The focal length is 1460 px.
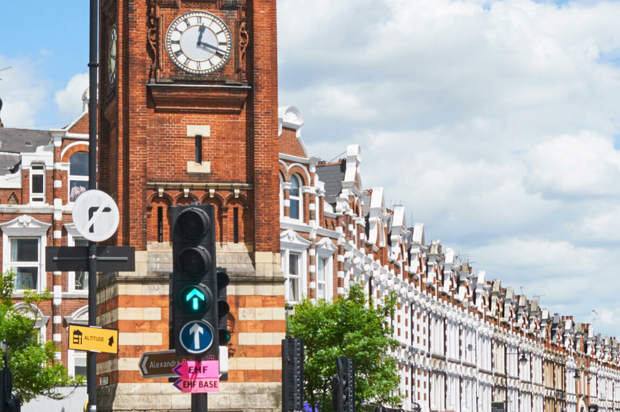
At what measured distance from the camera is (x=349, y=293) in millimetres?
53953

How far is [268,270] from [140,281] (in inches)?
116

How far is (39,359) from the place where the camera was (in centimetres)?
4201

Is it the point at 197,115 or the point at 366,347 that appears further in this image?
the point at 366,347

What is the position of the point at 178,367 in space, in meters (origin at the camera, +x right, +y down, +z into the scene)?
(-1.17, 1.43, 13.03)

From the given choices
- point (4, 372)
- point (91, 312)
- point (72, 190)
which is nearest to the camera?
point (91, 312)

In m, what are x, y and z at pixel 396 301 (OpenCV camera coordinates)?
(3.67, 4.03, 62.96)

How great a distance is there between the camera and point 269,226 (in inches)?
1287

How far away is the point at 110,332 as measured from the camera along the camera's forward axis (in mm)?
18924

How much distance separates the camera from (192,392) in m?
12.5

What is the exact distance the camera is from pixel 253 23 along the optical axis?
33.0 meters

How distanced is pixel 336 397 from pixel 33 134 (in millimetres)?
26813

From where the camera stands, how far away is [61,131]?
169 feet

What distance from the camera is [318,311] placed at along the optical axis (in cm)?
5247

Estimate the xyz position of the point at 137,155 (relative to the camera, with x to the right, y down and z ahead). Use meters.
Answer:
(-3.80, -1.10, 32.09)

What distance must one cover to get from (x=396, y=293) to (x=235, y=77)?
39.3 meters

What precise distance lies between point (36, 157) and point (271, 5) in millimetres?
20661

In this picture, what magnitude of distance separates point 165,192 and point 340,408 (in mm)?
6986

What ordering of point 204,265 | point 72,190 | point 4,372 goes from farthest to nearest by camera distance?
point 72,190 → point 4,372 → point 204,265

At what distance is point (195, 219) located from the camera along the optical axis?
1277 cm

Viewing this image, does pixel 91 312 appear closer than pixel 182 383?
No

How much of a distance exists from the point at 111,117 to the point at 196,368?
853 inches
